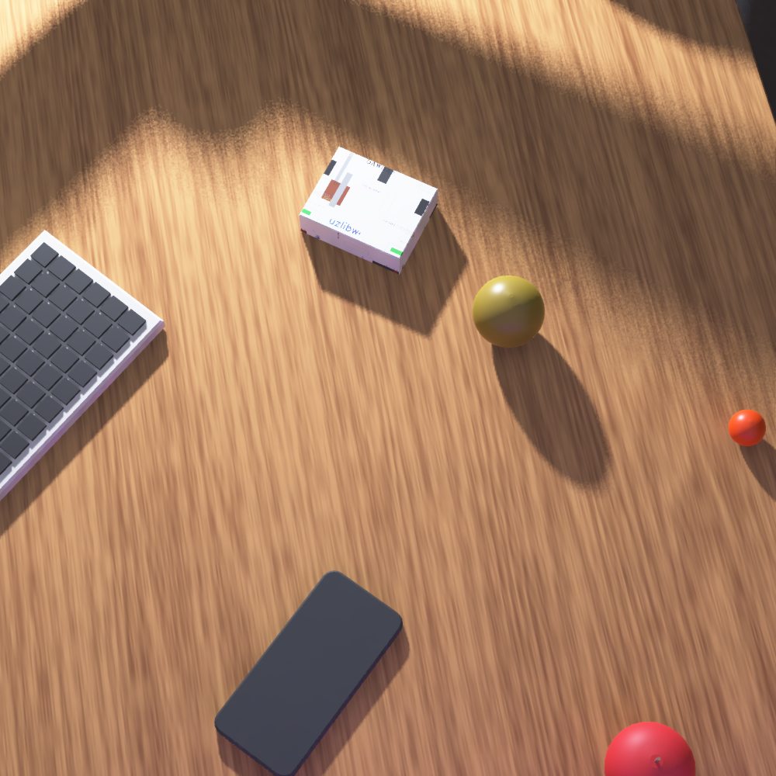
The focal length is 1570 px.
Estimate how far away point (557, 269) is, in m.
1.278
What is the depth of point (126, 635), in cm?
116.2
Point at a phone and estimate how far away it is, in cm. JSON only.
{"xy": [308, 674], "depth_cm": 114.3}
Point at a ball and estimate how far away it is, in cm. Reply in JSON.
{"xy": [508, 311], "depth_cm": 120.4}
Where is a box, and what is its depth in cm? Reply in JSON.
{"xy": [368, 210], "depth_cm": 126.6}
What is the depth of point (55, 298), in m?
1.249
